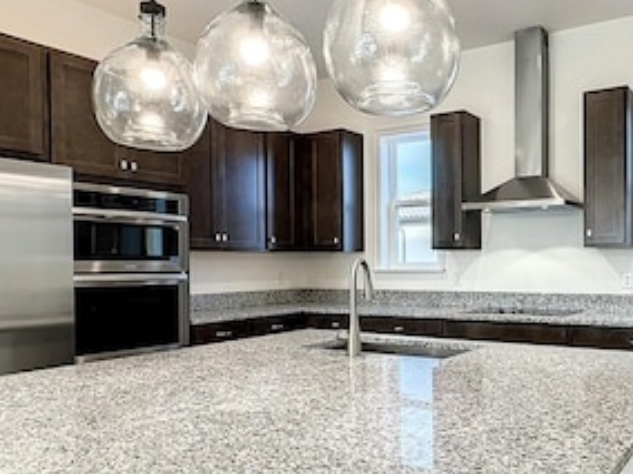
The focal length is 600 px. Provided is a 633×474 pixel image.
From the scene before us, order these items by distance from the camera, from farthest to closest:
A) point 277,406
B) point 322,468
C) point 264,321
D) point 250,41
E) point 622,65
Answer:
1. point 264,321
2. point 622,65
3. point 250,41
4. point 277,406
5. point 322,468

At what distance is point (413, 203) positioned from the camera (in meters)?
5.08

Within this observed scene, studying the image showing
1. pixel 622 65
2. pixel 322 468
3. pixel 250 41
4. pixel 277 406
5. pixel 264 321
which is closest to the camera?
pixel 322 468

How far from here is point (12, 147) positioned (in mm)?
3508

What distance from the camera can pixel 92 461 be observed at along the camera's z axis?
1197 millimetres

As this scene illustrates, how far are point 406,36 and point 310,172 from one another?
12.2 feet

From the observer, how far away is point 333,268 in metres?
5.61

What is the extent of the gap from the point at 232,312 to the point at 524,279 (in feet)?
7.76

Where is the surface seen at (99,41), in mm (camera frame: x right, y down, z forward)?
(-1339, -1271, 4519)

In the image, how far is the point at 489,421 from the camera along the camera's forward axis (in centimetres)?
126

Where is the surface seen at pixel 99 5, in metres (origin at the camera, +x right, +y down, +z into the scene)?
(-1.31, -1.48, 4.45)

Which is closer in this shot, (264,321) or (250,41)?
(250,41)

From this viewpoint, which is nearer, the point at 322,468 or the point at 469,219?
the point at 322,468

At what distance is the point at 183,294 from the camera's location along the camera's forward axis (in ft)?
13.2

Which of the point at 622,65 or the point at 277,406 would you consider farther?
the point at 622,65

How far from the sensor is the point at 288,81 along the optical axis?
197cm

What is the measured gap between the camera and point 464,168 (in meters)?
4.43

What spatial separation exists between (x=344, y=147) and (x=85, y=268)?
232cm

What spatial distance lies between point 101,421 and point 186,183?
3062 mm

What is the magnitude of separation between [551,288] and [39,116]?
331 cm

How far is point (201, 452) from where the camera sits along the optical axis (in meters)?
1.20

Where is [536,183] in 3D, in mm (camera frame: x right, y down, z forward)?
(1517, -368, 3934)

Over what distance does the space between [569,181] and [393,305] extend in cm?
170
